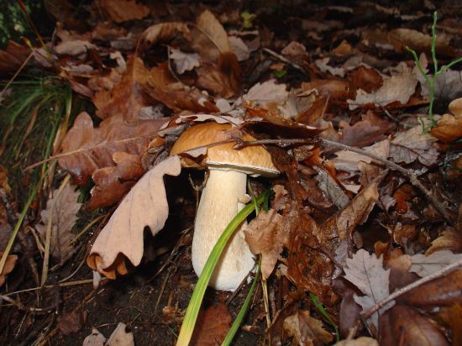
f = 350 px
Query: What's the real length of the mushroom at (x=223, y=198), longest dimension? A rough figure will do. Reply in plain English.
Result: Around 13 centimeters, longest side.
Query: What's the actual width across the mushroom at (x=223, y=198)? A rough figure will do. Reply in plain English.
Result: The mushroom at (x=223, y=198): about 7 centimeters.
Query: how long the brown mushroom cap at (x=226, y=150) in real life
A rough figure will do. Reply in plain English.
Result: Approximately 8 centimeters.
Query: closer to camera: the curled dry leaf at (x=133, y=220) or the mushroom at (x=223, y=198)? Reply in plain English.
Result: Closer: the curled dry leaf
